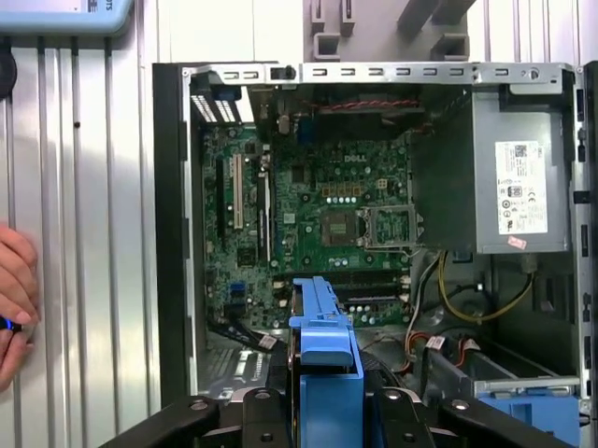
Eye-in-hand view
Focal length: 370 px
Input: Pick the nearer of the motherboard at x=318, y=215 and the spot at pixel x=163, y=184.
Output: the spot at pixel x=163, y=184
Input: Pick the nearer of the spot at pixel x=215, y=365 and the spot at pixel x=312, y=351.
Output: the spot at pixel x=312, y=351
Input: Pick the nearer of the spot at pixel x=104, y=174 and the spot at pixel x=162, y=153.
Output: the spot at pixel x=162, y=153
Input: distance from camera to the spot at pixel x=333, y=161?
Output: 445 millimeters
Input: depth from camera for the spot at pixel x=60, y=218
Output: 451 millimeters
